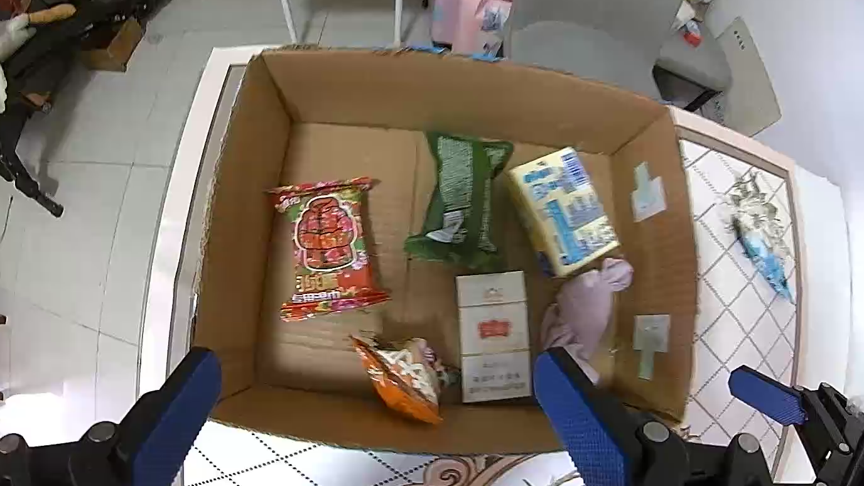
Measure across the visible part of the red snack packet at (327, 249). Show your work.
Actual size ≈ 10.4 cm
Edge pixels: (319, 183), (335, 312)
Size in the image = √((335 − 319)² + (312 − 183)²) = 130 px
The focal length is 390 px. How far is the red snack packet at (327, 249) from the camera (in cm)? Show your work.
Depth = focal length × actual size ÷ size in the image = 390 × 10.4 ÷ 130 = 31.2 cm
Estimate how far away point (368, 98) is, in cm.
30.4
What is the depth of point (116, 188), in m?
1.143
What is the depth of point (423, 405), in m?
0.228
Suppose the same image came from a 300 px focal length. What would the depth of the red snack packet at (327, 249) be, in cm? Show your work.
Depth = focal length × actual size ÷ size in the image = 300 × 10.4 ÷ 130 = 24.0 cm
